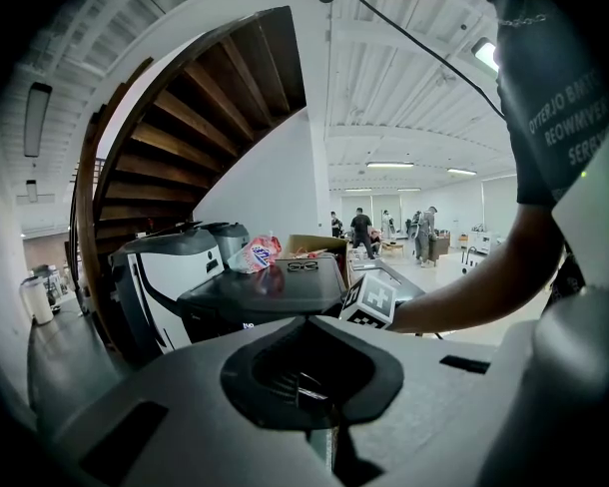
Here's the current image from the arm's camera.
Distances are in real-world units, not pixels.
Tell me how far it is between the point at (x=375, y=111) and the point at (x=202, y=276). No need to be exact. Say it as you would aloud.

Two hundred eighty-two centimetres

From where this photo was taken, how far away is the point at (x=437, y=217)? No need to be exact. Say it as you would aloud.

Four hundred forty-six centimetres

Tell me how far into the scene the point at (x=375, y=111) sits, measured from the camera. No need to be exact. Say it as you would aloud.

One hundred sixty-seven centimetres

